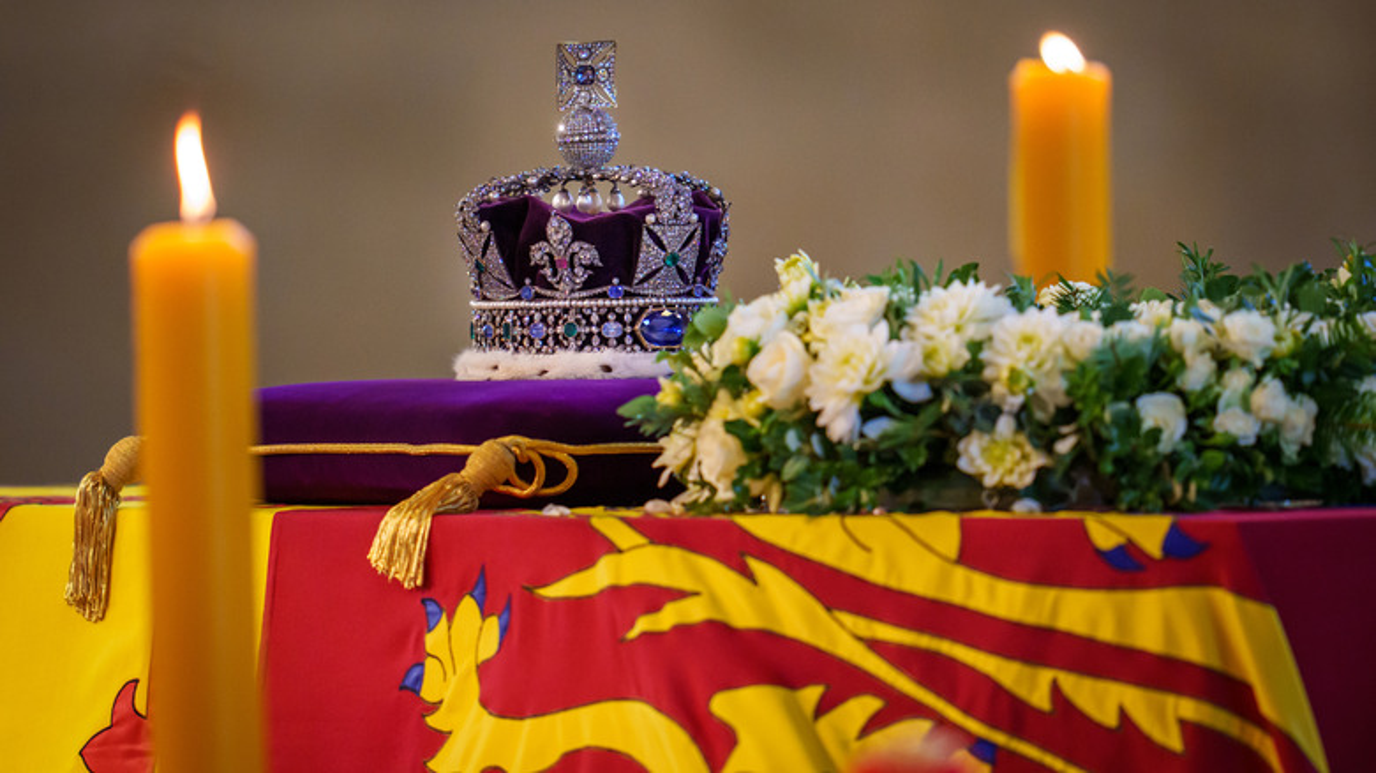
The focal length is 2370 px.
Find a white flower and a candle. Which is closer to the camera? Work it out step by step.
White flower: at (847, 378), depth: about 196.1 cm
Candle: at (1061, 165), depth: about 235.8 cm
Depths: 196.1 < 235.8
Answer: white flower
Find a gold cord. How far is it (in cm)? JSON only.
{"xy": [394, 526], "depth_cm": 220.3}
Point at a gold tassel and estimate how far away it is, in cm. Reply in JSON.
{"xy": [97, 530], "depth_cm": 238.7}
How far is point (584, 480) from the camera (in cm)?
233.9
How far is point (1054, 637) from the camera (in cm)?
189.3
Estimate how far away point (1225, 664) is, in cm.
185.2
